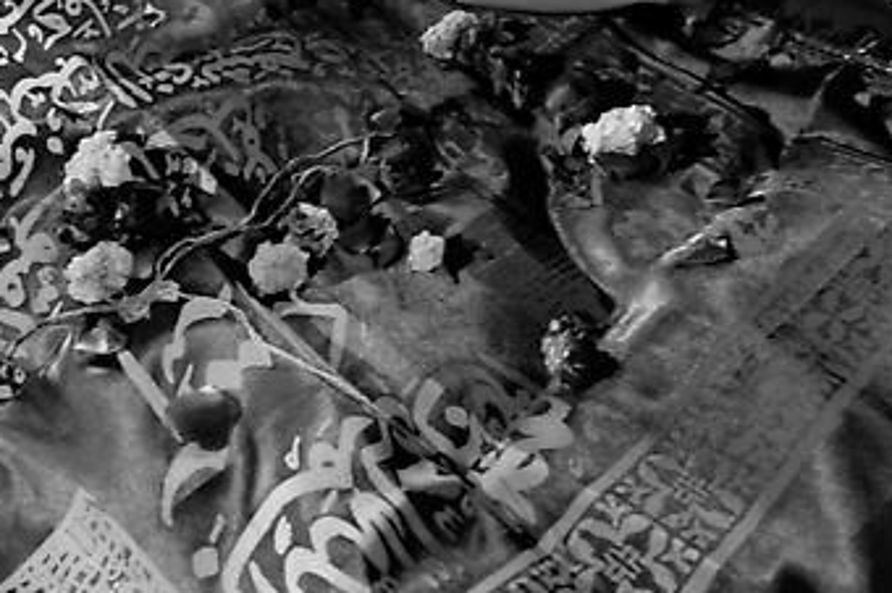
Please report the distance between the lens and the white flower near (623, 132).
1.36 metres.

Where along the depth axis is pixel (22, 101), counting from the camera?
1.34 metres.

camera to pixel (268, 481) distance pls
1.21 metres.

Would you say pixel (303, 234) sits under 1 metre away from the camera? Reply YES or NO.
NO.

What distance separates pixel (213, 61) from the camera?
1.38 metres.

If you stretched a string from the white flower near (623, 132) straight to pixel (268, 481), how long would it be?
0.33 metres.

